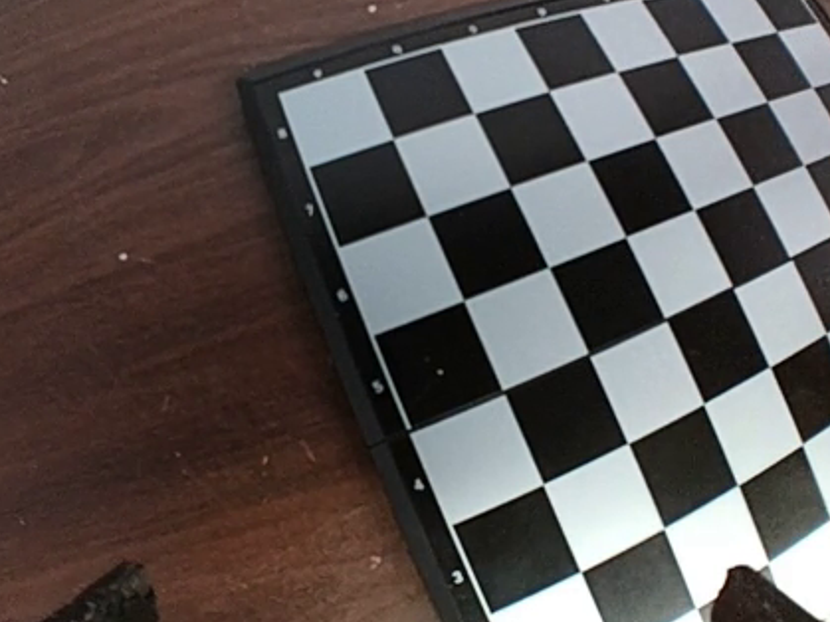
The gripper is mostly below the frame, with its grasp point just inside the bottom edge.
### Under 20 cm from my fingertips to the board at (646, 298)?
yes

